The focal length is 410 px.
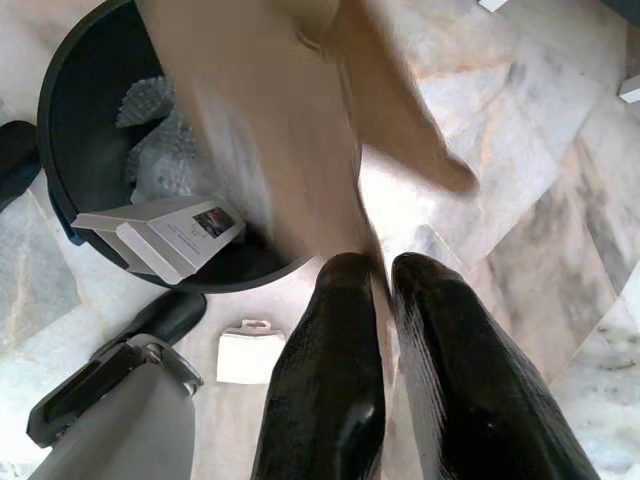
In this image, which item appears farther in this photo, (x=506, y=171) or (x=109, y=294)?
(x=506, y=171)

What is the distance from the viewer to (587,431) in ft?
2.921

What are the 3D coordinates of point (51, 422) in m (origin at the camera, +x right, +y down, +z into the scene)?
(-0.163, 0.111, 0.248)

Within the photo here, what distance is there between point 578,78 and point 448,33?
33.0 centimetres

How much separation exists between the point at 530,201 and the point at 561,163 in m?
0.118

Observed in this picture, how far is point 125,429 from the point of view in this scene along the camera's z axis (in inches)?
8.97

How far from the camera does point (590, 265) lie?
879mm

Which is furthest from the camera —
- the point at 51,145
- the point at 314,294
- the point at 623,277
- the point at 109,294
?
the point at 623,277

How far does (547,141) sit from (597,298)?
14.26 inches

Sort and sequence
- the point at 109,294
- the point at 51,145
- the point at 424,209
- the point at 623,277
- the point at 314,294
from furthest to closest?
the point at 623,277
the point at 424,209
the point at 109,294
the point at 51,145
the point at 314,294

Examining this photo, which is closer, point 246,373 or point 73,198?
point 73,198

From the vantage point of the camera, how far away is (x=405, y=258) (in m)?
0.089

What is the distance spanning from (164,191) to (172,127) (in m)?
0.097

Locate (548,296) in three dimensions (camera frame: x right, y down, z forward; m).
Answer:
(0.479, 0.118, 0.846)

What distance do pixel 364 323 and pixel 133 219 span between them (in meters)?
0.301

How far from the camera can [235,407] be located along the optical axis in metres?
0.667

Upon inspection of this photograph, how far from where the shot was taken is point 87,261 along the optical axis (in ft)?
1.989

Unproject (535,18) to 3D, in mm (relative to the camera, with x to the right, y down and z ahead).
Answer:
(450, -461, 837)

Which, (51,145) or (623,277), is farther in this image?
(623,277)

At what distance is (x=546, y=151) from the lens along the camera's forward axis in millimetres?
840

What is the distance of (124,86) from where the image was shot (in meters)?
0.435

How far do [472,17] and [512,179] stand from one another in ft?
1.074

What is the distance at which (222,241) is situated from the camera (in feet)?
1.459
